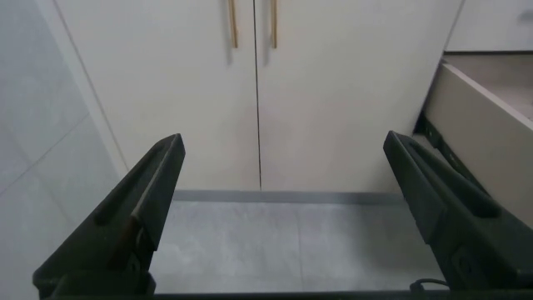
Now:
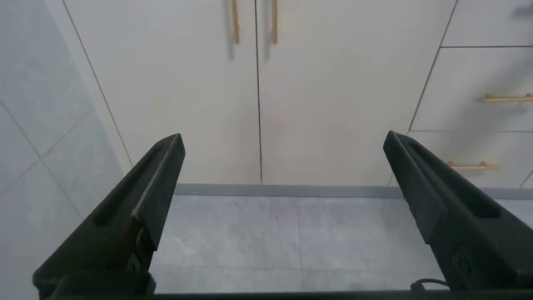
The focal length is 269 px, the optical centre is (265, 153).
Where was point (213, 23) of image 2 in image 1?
[211, 27]
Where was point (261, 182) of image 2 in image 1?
[260, 188]
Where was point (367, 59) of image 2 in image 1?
[369, 63]
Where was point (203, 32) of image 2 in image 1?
[200, 35]
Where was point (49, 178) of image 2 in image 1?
[41, 186]
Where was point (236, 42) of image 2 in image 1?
[235, 47]
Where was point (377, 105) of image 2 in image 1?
[379, 110]
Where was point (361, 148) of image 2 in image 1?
[363, 154]
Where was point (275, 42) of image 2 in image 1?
[274, 47]
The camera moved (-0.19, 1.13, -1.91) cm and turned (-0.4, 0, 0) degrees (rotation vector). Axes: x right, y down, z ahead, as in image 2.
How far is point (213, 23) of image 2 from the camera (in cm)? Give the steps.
Match in image 1: (211, 27)
Lens distortion: small
Corrected for the turn = (211, 27) rotated by (0.4, 0, 0) degrees = (211, 25)
Parallax in x = 211 - 213 = -2 px, too small to triangulate
Depth by eye ~ 59.3 cm
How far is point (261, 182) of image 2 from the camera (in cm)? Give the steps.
Match in image 1: (260, 188)
Lens distortion: small
Corrected for the turn = (260, 188) rotated by (0.4, 0, 0) degrees = (260, 186)
Parallax in y = 186 - 182 = 4 px, too small to triangulate
Depth by eye ~ 91.1 cm
